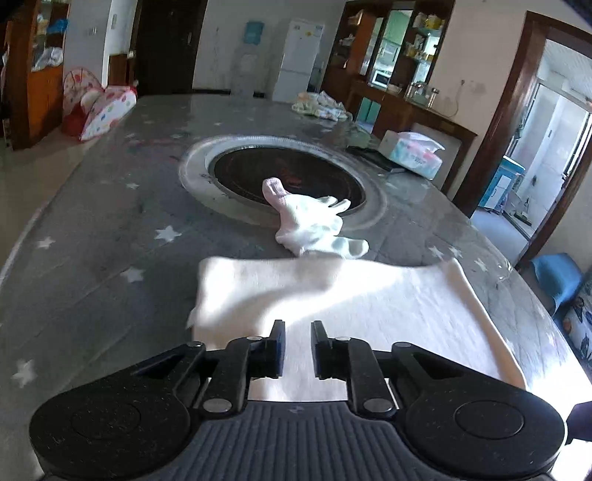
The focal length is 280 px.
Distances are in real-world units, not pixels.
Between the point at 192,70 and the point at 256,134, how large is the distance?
12.866 feet

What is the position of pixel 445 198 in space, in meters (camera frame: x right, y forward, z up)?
(0.304, 0.501, 0.127)

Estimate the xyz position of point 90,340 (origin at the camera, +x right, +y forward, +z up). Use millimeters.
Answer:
(-143, 144, -56)

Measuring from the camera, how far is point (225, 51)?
9.916ft

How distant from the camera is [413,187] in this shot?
48.6 cm

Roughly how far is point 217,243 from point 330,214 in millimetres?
124

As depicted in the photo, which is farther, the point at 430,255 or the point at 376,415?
the point at 430,255

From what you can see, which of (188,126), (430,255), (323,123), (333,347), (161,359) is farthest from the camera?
(323,123)

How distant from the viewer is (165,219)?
25.4 cm

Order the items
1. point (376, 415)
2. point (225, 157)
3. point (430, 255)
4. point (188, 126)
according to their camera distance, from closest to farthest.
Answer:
1. point (376, 415)
2. point (430, 255)
3. point (225, 157)
4. point (188, 126)

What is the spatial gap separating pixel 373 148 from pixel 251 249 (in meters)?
0.50

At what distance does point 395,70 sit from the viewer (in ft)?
7.85

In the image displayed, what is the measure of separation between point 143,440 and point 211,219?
0.820 ft

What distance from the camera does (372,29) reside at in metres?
2.75

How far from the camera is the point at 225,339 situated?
162mm

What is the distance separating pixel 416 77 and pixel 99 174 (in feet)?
10.63

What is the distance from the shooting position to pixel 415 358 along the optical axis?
84mm

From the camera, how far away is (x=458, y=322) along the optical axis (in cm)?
23.2

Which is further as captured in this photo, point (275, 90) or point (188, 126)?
point (275, 90)

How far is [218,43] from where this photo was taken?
2924 millimetres

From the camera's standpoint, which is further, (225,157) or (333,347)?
(225,157)

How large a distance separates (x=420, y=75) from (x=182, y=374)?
3.37 metres

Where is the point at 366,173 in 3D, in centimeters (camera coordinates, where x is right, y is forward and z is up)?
(12.4, 47.0, 15.6)
